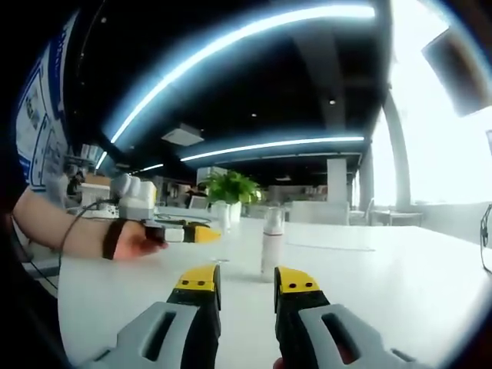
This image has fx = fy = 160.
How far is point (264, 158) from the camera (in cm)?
516.1
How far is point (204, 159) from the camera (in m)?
5.15
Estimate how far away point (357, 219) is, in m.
2.31
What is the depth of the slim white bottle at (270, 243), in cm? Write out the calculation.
Physical size: about 3.1 cm
Edge pixels: (262, 243), (282, 245)
Size in the image = sqrt((282 - 262)^2 + (245 - 243)^2) = 20 px
Distance from the camera = focal length * physical size / size in the image = 160 * 3.1 / 20 = 24.8 cm
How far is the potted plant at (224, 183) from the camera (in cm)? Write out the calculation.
Physical size: about 25.1 cm
Edge pixels: (214, 173), (243, 202)
Size in the image = sqrt((243 - 214)^2 + (202 - 173)^2) = 41 px
Distance from the camera = focal length * physical size / size in the image = 160 * 25.1 / 41 = 98.0 cm
